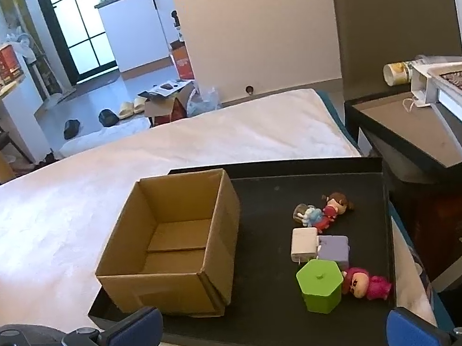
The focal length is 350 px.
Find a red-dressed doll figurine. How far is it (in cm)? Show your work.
Position in the image: (358, 282)
Edge pixels: (344, 278), (390, 292)
Size in pixels = √((390 - 344)² + (292 - 278)²) = 48 px
Real size ≈ 6.3 cm
Depth = focal length · real size / size in pixels = 350 · 6.3 / 48 = 45.9 cm
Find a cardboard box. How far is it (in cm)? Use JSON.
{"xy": [168, 257], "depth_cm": 55.6}
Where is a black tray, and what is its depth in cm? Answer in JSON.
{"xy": [267, 320], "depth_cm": 45.9}
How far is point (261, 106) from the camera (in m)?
0.887
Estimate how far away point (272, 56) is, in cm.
175.4
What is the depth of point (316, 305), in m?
0.437
